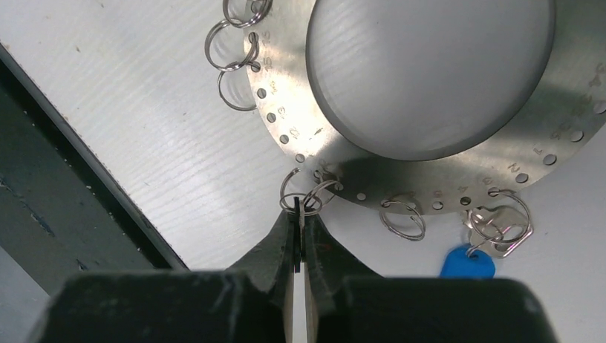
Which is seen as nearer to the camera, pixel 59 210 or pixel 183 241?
pixel 183 241

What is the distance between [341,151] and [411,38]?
5.5 centimetres

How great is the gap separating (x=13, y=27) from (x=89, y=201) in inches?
4.18

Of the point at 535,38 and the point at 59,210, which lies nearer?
the point at 535,38

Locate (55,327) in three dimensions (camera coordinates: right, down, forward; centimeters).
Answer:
(-2.3, 1.5, 3.0)

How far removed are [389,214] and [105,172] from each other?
171 mm

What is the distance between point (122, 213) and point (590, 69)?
250 millimetres

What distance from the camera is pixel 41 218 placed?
9.19 inches

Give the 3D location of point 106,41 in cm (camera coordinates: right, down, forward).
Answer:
(-9.8, -6.5, 15.9)

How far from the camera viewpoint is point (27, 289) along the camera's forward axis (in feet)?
0.932

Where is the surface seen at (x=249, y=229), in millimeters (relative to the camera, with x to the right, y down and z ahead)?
(-31, 33, 185)

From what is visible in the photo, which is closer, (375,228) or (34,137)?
(375,228)

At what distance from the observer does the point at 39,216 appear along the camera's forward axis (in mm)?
233

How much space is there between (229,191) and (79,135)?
9.8 centimetres

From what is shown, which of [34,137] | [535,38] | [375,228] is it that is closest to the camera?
[535,38]

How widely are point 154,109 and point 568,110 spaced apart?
185 millimetres

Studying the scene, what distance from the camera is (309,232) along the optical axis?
0.358ft

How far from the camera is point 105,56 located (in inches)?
6.41

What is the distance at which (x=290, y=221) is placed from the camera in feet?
0.400

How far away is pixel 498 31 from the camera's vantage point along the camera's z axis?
116mm

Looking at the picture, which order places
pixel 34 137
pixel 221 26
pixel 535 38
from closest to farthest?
1. pixel 535 38
2. pixel 221 26
3. pixel 34 137

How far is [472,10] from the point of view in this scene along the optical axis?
11.5 centimetres

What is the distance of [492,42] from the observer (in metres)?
0.118
